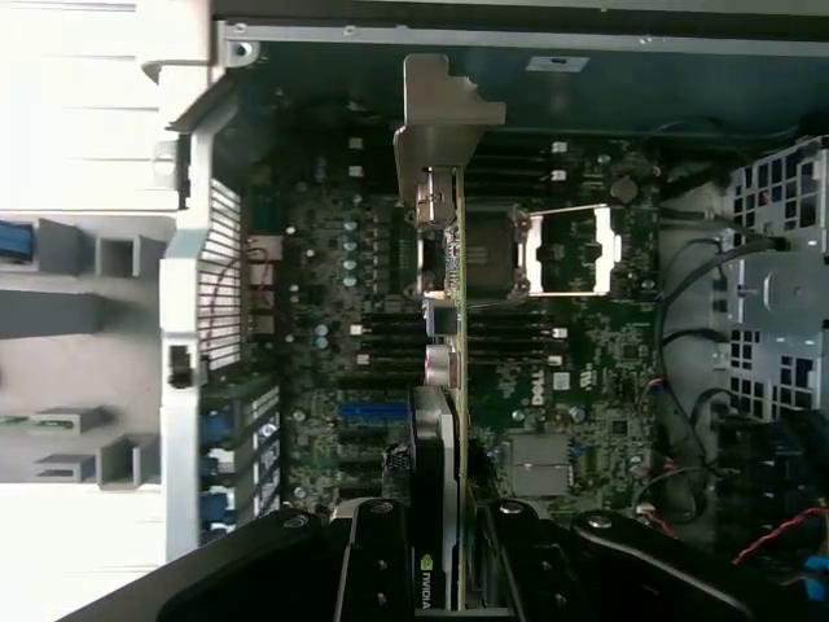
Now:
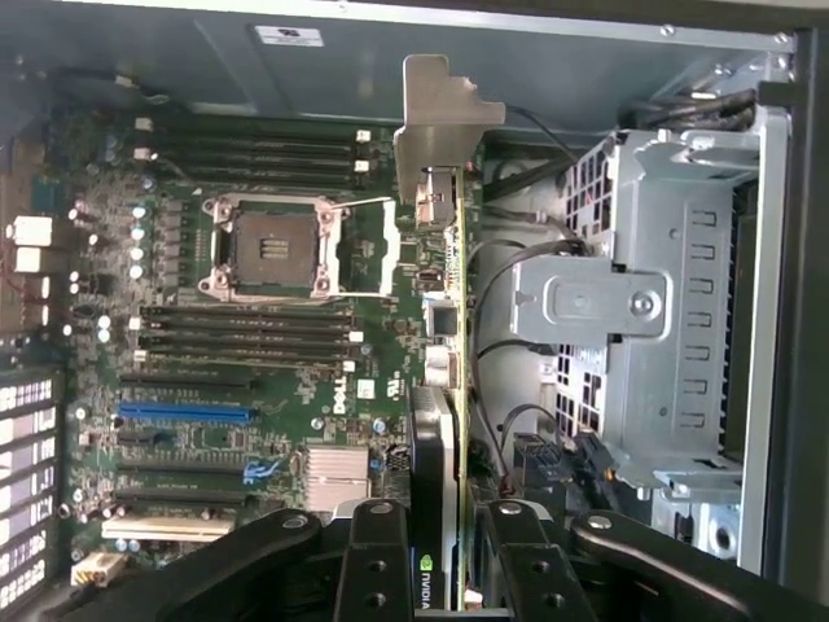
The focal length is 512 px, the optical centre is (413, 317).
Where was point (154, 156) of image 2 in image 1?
[365, 172]
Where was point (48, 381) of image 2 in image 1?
[276, 388]
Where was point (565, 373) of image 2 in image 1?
[745, 359]
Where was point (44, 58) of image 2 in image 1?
[299, 90]
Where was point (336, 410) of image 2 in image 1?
[534, 401]
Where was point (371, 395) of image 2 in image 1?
[566, 387]
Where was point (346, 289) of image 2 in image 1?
[544, 290]
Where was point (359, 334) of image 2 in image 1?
[563, 331]
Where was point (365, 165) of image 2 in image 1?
[563, 174]
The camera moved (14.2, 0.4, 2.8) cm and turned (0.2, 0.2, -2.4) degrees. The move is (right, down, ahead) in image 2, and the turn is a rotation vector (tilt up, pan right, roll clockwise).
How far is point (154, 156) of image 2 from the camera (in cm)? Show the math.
In image 1: (365, 172)
Lens distortion: small
With the camera's turn undone = (365, 172) rotated by (-0.2, -0.2, 2.4) degrees = (369, 172)
Shift in x = 369 - 154 = 215 px
Pixels from centre = 369 - 413 = -44 px
Depth = (focal length × move right - pixels from centre × move ahead) / shift = (512 × 14.2 - (-44) × 2.8) / 215 = (7270.4 - (-123.2)) / 215 = 7393.6 / 215 = 34.4 cm
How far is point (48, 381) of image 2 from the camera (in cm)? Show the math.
In image 1: (276, 388)
Lens distortion: small
With the camera's turn undone = (276, 388) rotated by (-0.2, -0.2, 2.4) degrees = (271, 384)
Shift in x = 271 - 48 = 223 px
Pixels from centre = 271 - 413 = -142 px
Depth = (focal length × move right - pixels from centre × move ahead) / shift = (512 × 14.2 - (-142) × 2.8) / 223 = (7270.4 - (-397.6)) / 223 = 7668 / 223 = 34.4 cm
